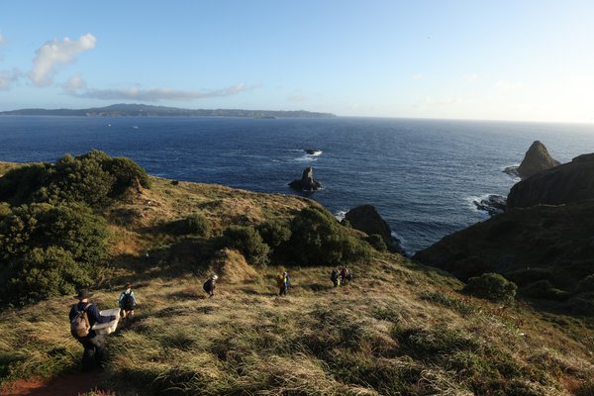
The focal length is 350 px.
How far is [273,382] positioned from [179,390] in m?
1.99

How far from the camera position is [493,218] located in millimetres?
52969

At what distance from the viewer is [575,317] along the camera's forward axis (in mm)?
24422

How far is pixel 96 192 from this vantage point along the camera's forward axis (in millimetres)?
29500

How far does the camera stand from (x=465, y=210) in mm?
74438

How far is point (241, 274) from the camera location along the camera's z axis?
2227 centimetres

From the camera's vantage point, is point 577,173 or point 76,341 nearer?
point 76,341

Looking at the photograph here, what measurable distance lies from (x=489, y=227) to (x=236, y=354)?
51.7 m

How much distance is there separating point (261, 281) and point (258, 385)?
15.1 m

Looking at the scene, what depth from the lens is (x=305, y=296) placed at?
1947cm

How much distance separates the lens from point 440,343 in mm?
8797

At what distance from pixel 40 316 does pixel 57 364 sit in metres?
5.76

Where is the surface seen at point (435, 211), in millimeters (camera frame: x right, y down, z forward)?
(28971, 2804, 72688)

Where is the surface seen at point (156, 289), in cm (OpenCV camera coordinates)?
(-727, 475, 1798)

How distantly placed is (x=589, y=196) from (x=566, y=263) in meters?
33.1

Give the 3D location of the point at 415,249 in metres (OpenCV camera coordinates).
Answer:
(18.75, 8.24, 54.91)

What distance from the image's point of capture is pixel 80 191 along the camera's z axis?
28703 mm

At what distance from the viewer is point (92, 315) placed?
8.81 m

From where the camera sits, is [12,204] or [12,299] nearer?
[12,299]

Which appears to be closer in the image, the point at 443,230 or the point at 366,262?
the point at 366,262

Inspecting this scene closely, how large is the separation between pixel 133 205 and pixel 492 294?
29.5 meters

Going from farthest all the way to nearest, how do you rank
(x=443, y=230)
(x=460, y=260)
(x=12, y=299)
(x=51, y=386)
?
(x=443, y=230)
(x=460, y=260)
(x=12, y=299)
(x=51, y=386)

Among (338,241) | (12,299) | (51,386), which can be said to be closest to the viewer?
(51,386)
